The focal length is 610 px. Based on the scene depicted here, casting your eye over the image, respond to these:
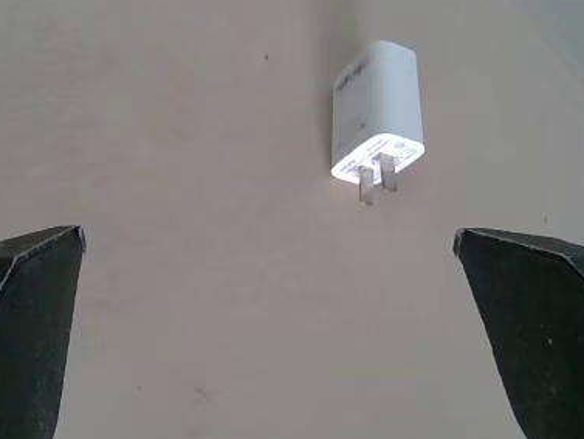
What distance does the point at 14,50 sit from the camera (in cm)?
21.7

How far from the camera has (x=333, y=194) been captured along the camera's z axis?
0.275 metres

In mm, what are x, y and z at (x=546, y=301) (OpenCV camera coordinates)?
(32, 10, 83)

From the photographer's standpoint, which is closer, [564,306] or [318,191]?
[564,306]

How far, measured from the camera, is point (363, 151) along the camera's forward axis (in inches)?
9.84

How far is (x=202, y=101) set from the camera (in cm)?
25.6

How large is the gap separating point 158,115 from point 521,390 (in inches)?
7.35

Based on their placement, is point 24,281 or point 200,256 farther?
point 200,256

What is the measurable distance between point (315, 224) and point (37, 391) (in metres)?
0.191

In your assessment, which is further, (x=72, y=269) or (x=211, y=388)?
(x=211, y=388)

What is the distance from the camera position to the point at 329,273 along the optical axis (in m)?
0.259

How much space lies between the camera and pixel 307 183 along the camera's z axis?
26.9cm

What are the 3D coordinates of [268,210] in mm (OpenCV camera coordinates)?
(-10, -4, 255)

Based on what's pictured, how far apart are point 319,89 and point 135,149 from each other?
0.104 meters

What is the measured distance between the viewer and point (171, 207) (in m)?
0.232

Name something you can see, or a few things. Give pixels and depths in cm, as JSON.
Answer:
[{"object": "white charger", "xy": [380, 118], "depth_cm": 24.1}]

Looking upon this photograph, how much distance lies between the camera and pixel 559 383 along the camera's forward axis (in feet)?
0.266

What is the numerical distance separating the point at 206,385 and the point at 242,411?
0.016m
